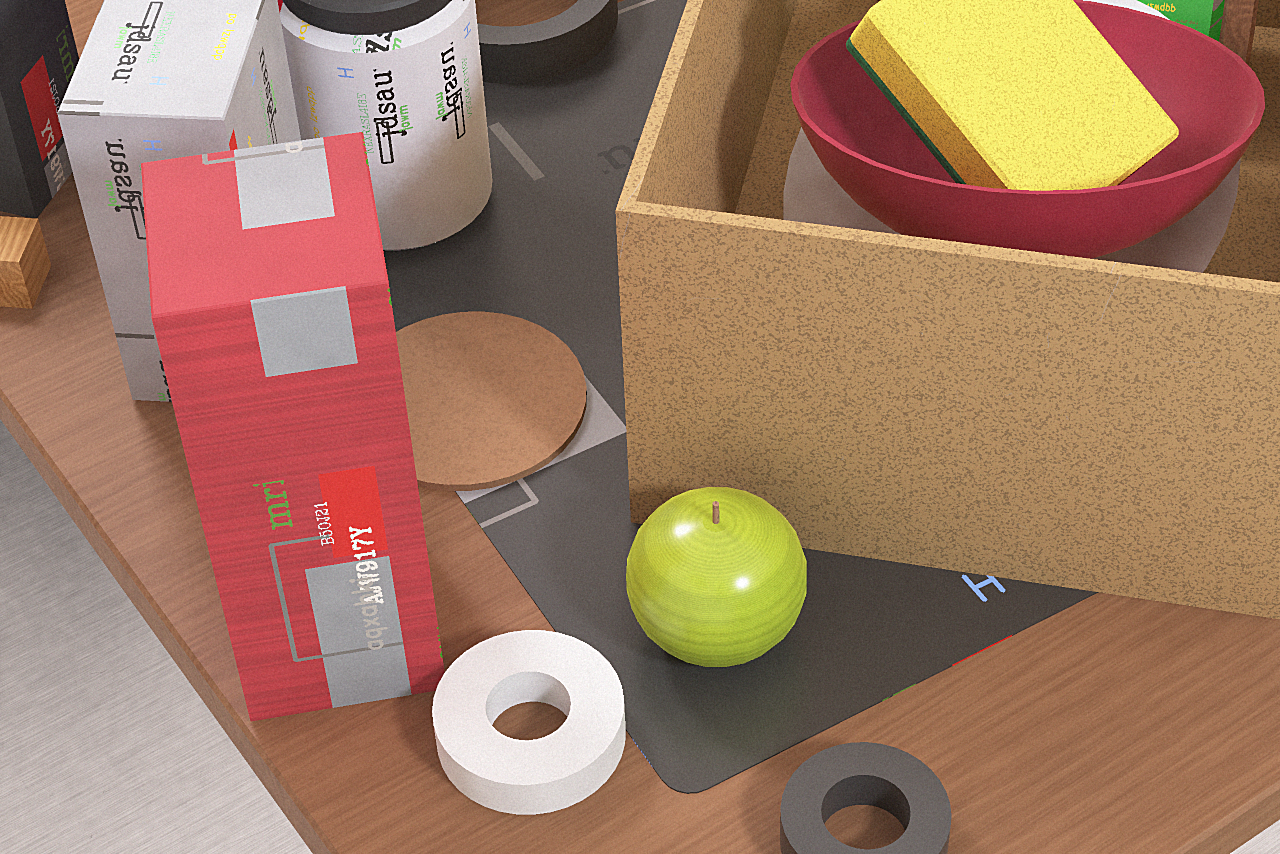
**Is the sponge seen at (1012, 91) less than 200 cm from the camera?
1) No 2) Yes**
2)

**Depth of the surface at (333, 590) from the viewer?
1) 88.2 cm 2) 163.4 cm**
1)

**Which of the surface at (537, 673) and the surface at (93, 9) is the camera farther from?
1) the surface at (93, 9) 2) the surface at (537, 673)**
1)

**Please report the distance between the lens and the coaster seen at (487, 398).
1) 432.0 cm 2) 211.6 cm 3) 882.1 cm 4) 103.6 cm**
4)

